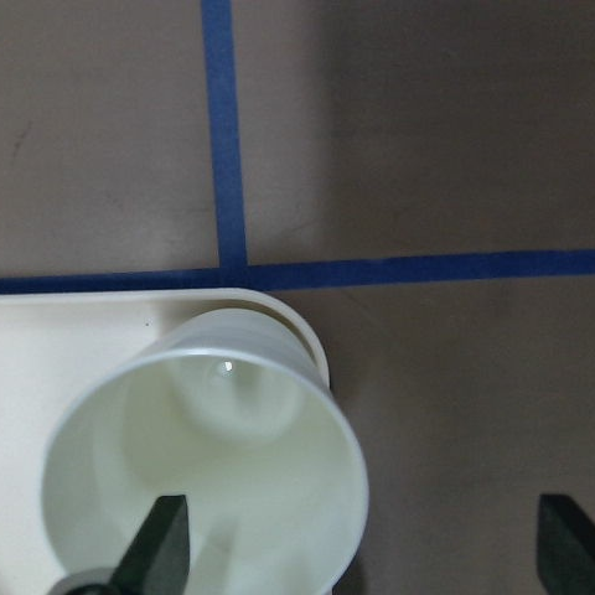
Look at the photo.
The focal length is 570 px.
Q1. Alignment to the cup, two components please: lateral and vertical.
Options: left 5 cm, then up 1 cm | right 5 cm, then up 1 cm
A1. left 5 cm, then up 1 cm

Q2. How far forward of the tool tip is the cup, along the tool axis?
Options: 4 cm | 6 cm
A2. 6 cm

